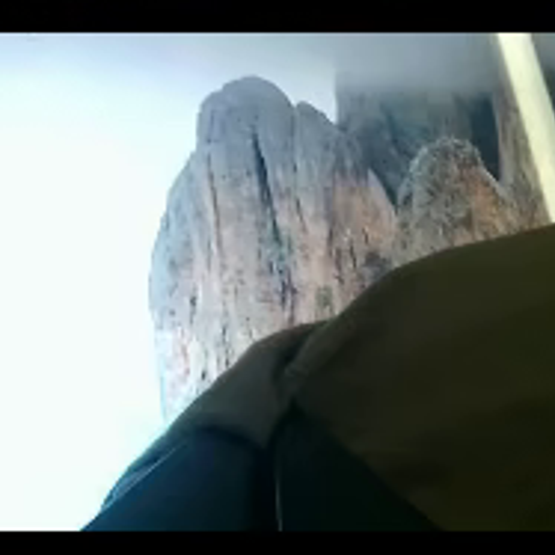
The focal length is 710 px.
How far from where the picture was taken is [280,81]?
0.41 meters

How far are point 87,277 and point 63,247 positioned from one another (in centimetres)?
1.9

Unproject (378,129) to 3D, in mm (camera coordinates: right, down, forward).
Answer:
(59, -87, 422)

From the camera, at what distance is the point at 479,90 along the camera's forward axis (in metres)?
0.45

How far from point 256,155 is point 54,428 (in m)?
0.18

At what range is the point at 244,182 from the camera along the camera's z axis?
38.8 centimetres

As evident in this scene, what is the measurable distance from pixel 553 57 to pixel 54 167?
31.9cm

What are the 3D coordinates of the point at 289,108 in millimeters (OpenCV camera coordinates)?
(7, -96, 407)

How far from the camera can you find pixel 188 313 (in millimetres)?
358

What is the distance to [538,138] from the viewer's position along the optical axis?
0.45 metres

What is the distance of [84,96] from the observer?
0.37 meters

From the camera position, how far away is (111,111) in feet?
1.23

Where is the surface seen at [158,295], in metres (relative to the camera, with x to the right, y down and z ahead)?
(-0.060, 0.009, 0.356)

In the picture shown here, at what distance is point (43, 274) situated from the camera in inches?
13.42

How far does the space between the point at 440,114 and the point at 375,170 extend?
6.1 cm

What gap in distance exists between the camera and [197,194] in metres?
0.38

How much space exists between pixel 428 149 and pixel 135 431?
0.24m
